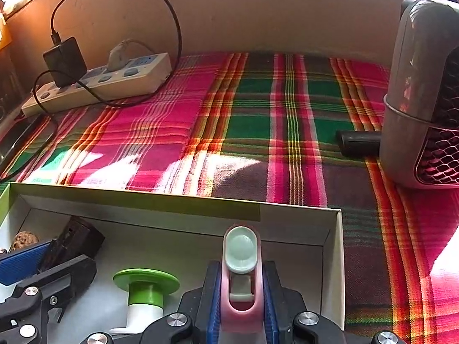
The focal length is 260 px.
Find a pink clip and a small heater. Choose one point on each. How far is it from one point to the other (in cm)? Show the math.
Pink clip: at (241, 259), depth ≈ 11.1 cm
Small heater: at (446, 83), depth ≈ 9.1 cm
Gap in the image plane ≈ 13.6 cm
Depth gap = 11.1 - 9.1 = 2.0 cm
Total distance = sqrt(gap in the image plane^2 + depth gap^2) = sqrt(13.6^2 + 2.0^2) = 13.7 cm
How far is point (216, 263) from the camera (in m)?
0.116
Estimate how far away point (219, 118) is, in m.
0.228
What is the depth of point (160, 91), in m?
0.274
